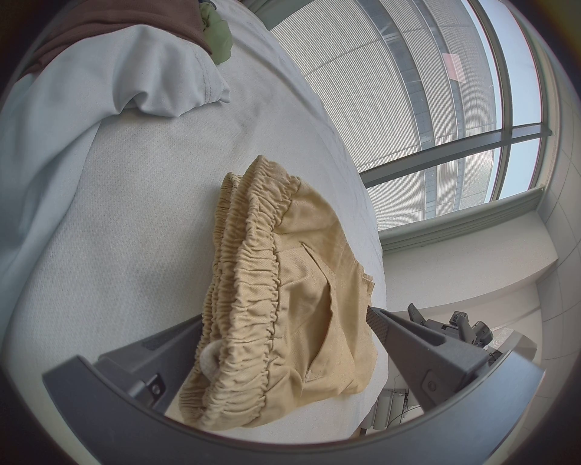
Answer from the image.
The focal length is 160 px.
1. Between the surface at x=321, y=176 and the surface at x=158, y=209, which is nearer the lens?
The surface at x=158, y=209.
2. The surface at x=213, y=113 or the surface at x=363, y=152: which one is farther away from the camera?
The surface at x=363, y=152.
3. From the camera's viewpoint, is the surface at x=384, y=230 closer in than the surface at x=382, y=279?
No.
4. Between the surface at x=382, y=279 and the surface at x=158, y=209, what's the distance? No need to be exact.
107 cm.
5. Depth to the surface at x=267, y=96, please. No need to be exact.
22 cm.
